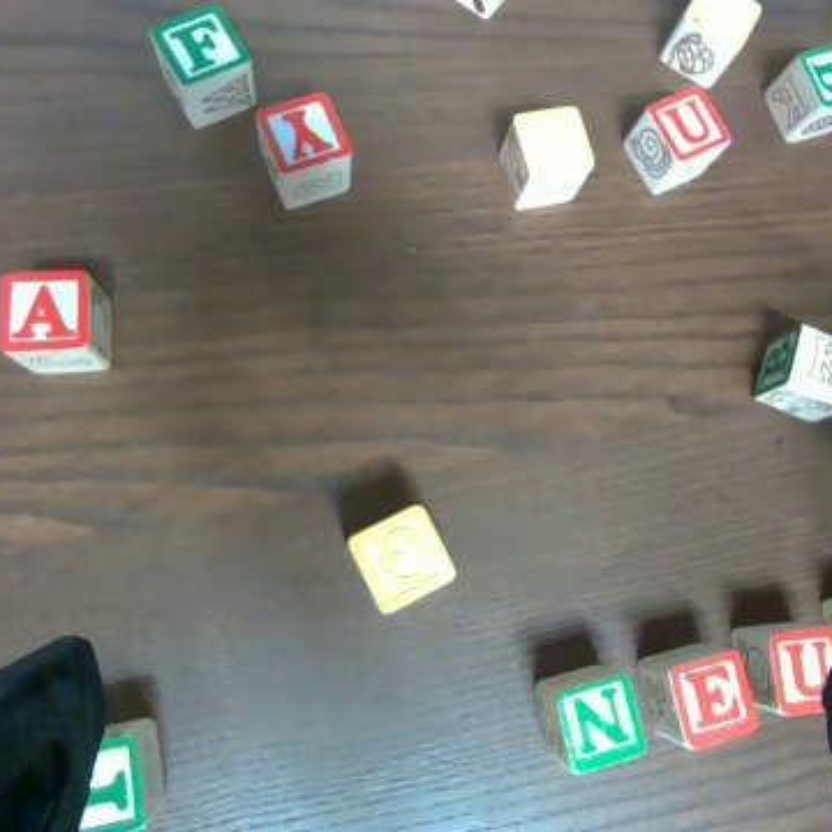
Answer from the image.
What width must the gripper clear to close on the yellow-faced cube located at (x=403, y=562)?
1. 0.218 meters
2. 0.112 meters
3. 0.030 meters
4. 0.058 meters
3. 0.030 meters
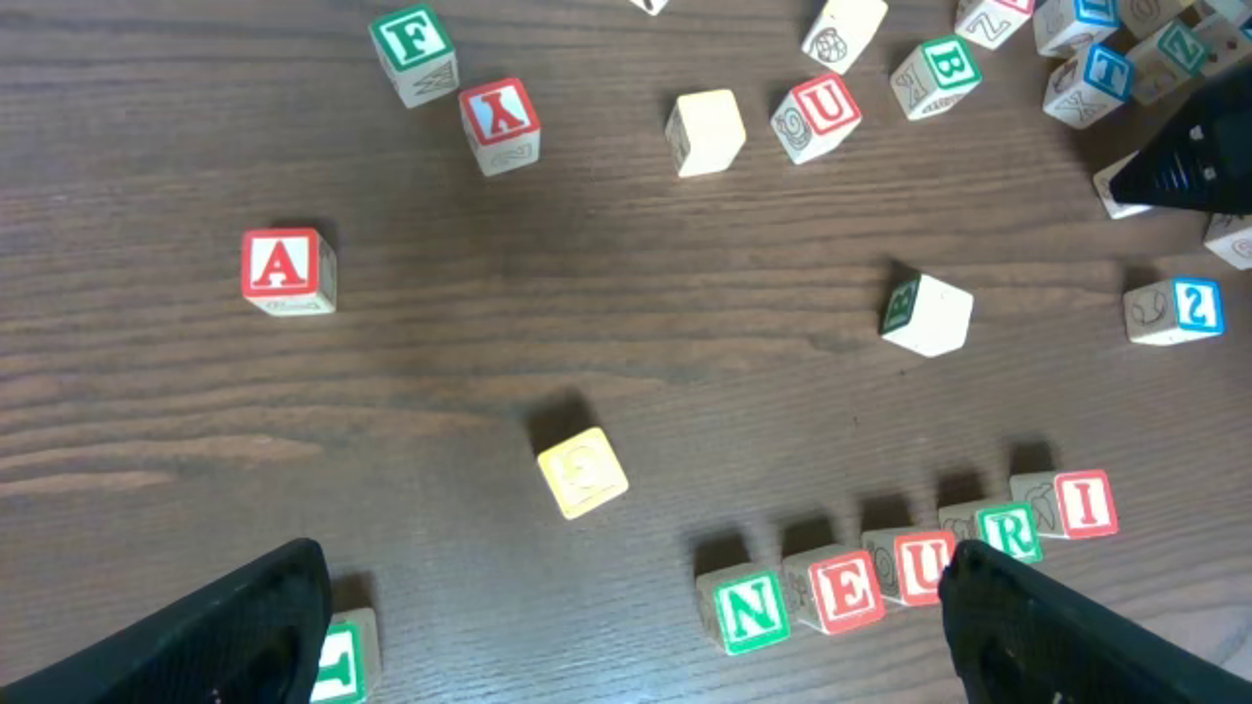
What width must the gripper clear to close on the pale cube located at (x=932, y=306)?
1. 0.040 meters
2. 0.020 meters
1. 0.040 meters
